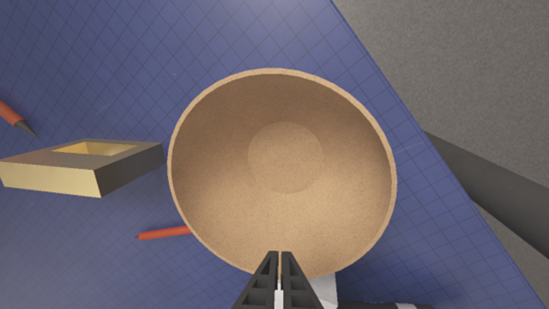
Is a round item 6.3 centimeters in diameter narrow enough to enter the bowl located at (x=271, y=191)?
Yes

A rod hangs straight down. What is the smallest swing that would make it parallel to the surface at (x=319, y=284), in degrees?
Approx. 0 deg

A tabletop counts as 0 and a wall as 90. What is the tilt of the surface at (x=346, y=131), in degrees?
Approx. 55 deg

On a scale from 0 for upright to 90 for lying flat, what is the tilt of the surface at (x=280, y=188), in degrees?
Approx. 89 deg

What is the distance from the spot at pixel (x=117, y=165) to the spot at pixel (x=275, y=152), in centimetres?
Approx. 12.0 centimeters

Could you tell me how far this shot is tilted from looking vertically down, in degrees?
Approx. 21 deg

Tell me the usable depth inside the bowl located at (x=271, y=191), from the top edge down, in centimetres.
Approx. 5.6 centimeters

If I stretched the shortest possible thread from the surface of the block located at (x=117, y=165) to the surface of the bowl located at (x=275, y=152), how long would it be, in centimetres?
Approx. 5.0 centimeters

